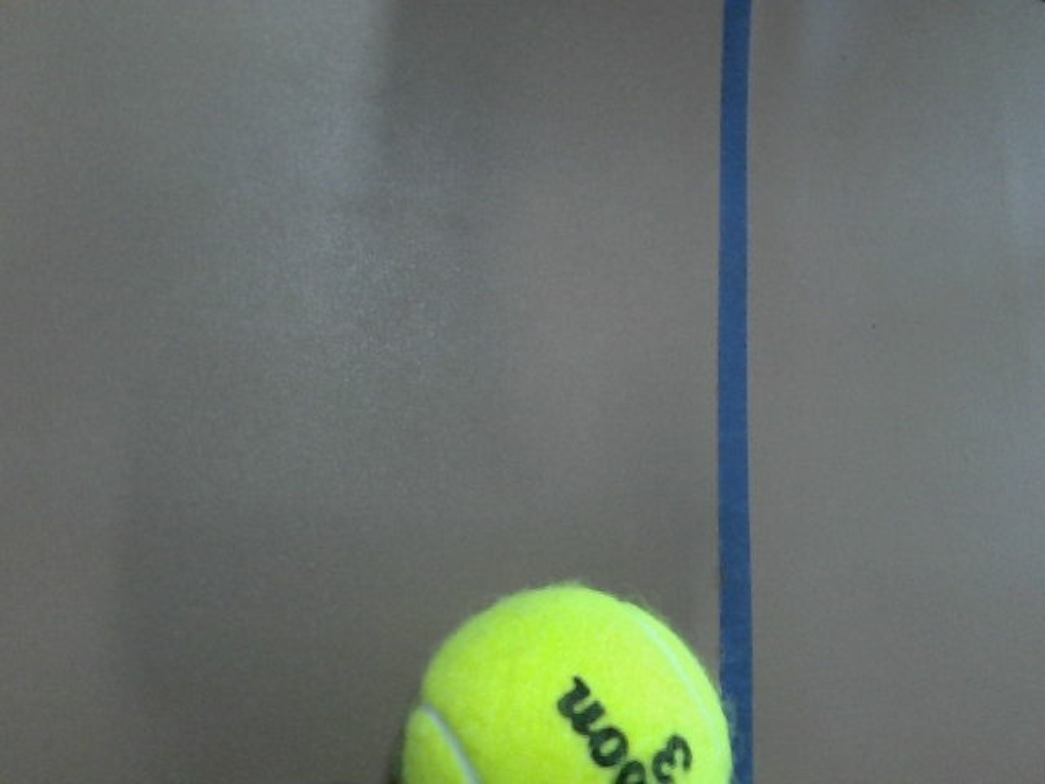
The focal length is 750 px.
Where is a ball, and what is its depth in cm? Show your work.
Pixel: (564, 686)
Opposite edges: (422, 684), (711, 684)
Size in pixels = 711 - 422 = 289 px
Physical size ≈ 5.7 cm
Depth = focal length × physical size / size in pixels = 750 × 5.7 / 289 = 14.8 cm
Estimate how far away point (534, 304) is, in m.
0.223
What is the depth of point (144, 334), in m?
0.192
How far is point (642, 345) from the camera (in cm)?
22.9
